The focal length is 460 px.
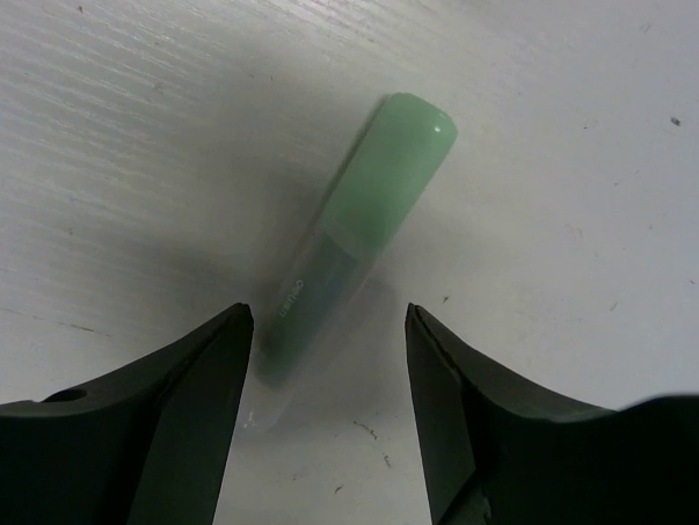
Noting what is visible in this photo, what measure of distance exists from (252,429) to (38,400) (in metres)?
0.075

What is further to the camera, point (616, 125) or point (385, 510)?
point (385, 510)

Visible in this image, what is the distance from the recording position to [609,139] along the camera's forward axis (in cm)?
15.3

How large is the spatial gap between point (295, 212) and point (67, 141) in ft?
0.213

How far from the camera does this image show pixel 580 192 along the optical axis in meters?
0.160

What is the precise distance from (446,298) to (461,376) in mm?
82

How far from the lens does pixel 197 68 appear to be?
4.69 inches

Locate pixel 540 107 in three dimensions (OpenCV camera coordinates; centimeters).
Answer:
(6.0, -4.9, 14.3)

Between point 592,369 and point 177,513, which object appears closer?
point 177,513

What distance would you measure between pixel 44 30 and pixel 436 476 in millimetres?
140

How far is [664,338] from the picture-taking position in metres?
0.203

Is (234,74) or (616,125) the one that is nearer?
(234,74)

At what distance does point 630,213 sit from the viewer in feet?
0.552

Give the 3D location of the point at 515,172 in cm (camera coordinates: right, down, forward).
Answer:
(5.5, -3.0, 15.1)

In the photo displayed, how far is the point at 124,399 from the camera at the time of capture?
71 millimetres

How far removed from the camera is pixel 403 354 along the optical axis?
17.7 cm

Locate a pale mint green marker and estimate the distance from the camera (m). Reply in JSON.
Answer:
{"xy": [364, 234], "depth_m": 0.149}

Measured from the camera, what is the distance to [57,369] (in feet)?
0.493
